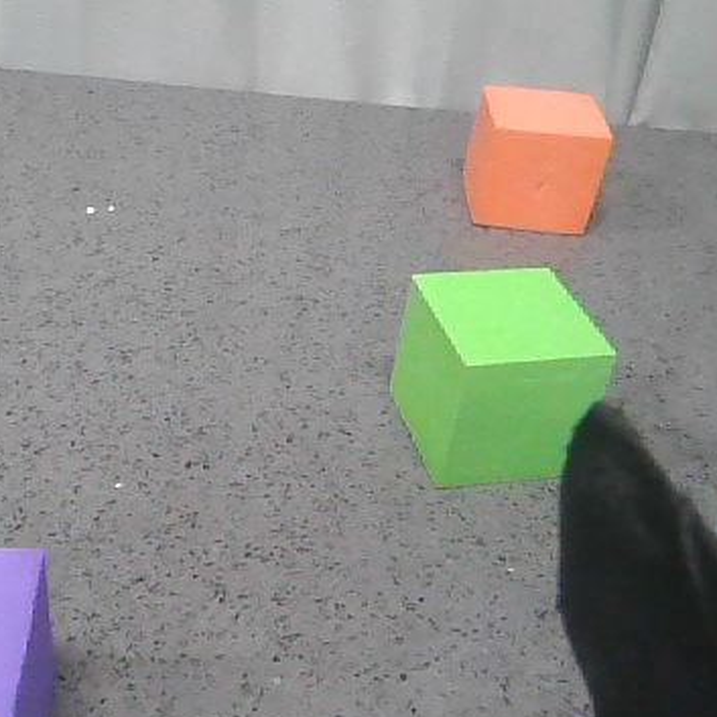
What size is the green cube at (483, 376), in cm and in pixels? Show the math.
Real size ≈ 9.1 cm
Edges: (392, 382), (613, 369)
Apparent size = √((613 - 392)² + (382 - 369)²) = 221 px
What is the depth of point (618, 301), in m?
0.51
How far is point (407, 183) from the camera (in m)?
0.60
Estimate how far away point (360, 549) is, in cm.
36.3
